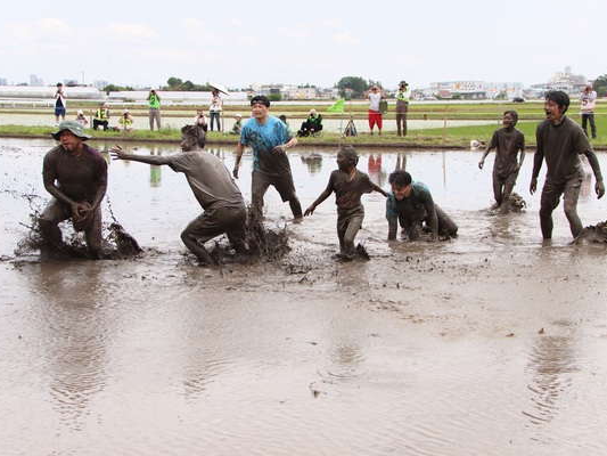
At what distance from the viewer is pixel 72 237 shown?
9.39 meters

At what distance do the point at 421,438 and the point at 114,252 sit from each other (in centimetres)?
539

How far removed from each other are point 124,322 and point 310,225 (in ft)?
16.1

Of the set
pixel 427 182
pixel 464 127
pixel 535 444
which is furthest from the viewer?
pixel 464 127

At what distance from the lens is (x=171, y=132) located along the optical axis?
1061 inches

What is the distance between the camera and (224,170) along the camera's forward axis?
8.52 m

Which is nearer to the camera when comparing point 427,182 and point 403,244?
point 403,244

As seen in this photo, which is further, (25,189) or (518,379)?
(25,189)

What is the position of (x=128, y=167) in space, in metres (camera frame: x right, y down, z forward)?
(-4.13, -1.43, 19.47)

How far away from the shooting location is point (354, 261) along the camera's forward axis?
8.66 meters

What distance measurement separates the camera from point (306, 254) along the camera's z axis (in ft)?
30.0

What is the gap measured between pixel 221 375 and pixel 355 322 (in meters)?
1.54

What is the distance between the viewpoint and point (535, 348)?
5801 mm

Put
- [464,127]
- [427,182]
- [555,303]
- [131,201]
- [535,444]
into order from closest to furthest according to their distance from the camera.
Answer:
1. [535,444]
2. [555,303]
3. [131,201]
4. [427,182]
5. [464,127]

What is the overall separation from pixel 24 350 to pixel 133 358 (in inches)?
32.8

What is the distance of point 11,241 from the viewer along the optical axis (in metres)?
9.87

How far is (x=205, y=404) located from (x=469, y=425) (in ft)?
4.91

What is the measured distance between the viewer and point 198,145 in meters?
8.38

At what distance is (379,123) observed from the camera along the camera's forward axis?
26960mm

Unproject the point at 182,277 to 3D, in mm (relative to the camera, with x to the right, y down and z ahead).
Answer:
(-1176, 483, 8070)

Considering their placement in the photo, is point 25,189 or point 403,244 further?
point 25,189

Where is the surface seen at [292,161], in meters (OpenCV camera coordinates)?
(-0.28, -1.65, 20.54)

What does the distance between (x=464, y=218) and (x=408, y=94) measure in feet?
51.7
